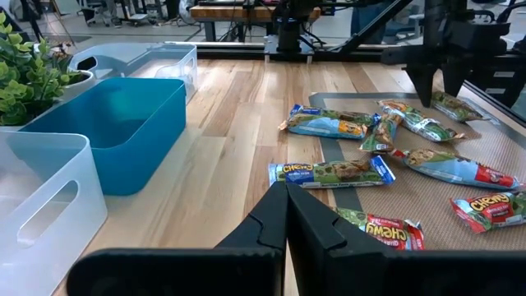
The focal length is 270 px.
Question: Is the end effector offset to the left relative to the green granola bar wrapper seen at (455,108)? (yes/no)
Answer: Yes

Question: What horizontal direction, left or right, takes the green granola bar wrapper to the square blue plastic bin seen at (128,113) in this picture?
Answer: Left

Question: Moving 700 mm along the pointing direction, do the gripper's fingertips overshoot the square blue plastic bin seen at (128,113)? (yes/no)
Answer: Yes

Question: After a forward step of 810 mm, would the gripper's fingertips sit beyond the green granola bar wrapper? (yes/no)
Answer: Yes

